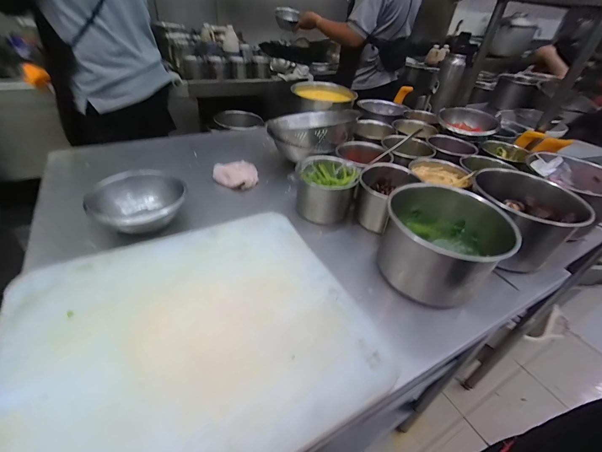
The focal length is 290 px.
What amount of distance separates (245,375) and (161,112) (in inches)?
52.21

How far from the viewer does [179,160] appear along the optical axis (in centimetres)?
70.5

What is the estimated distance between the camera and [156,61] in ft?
3.575

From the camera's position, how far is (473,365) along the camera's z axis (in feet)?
3.525

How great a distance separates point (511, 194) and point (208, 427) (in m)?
0.612

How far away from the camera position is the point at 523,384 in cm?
116.1

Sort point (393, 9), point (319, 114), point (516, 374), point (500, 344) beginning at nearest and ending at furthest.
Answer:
1. point (319, 114)
2. point (500, 344)
3. point (516, 374)
4. point (393, 9)

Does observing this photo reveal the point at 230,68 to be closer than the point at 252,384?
No

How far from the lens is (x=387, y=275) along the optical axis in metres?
0.458

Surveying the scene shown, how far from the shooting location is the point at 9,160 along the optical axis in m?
1.306

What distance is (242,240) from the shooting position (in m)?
0.465

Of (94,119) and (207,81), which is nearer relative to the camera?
(94,119)

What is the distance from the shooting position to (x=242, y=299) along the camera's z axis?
394 millimetres

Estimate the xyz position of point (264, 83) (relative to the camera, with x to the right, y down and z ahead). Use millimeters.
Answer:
(-199, -780, 1597)

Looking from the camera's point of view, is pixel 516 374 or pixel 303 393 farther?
pixel 516 374

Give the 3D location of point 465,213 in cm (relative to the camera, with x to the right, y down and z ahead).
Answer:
(27.2, -2.1, 48.3)

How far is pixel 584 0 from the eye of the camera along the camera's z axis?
1.954 ft

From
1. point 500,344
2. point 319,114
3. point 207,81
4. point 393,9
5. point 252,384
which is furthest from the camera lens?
point 207,81

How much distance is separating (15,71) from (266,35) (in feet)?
4.885

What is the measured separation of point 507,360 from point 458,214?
111.4 centimetres

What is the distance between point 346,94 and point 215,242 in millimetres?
641

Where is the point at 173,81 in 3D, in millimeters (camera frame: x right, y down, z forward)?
(-548, -625, 1261)

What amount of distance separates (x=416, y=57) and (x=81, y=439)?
2.453 meters
